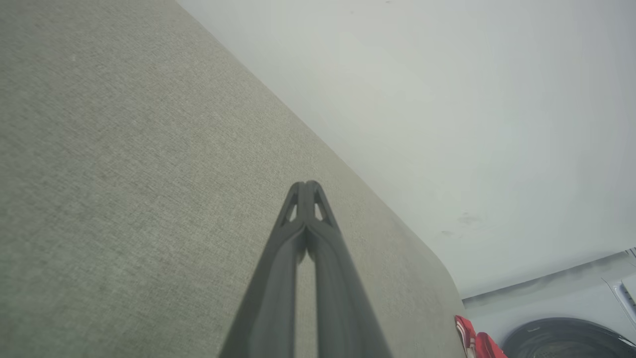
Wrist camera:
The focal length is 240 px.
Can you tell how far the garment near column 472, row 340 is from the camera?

468 millimeters

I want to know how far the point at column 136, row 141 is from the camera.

191 millimeters

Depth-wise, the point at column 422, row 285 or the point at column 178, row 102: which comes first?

the point at column 178, row 102

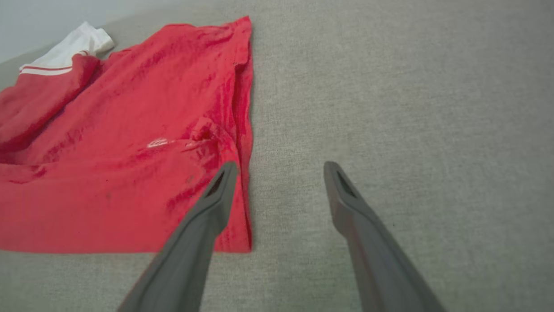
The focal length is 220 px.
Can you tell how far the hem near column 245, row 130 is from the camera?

182 millimeters

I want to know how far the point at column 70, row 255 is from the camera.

176 millimeters

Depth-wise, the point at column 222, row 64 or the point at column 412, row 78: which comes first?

the point at column 412, row 78

